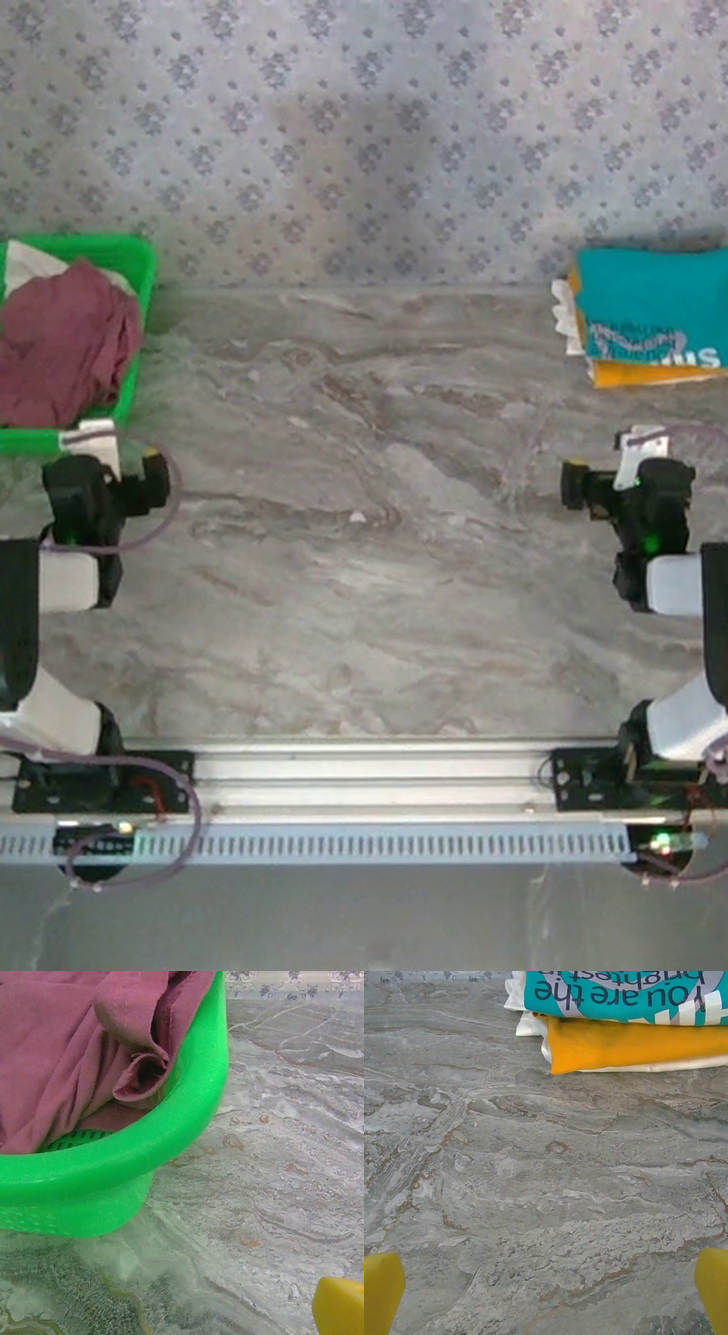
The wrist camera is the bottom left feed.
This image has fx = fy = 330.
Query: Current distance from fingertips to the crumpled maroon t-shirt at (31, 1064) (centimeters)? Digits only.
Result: 17.7
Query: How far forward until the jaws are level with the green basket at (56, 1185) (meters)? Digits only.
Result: 0.008
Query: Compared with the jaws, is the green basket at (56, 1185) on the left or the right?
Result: left
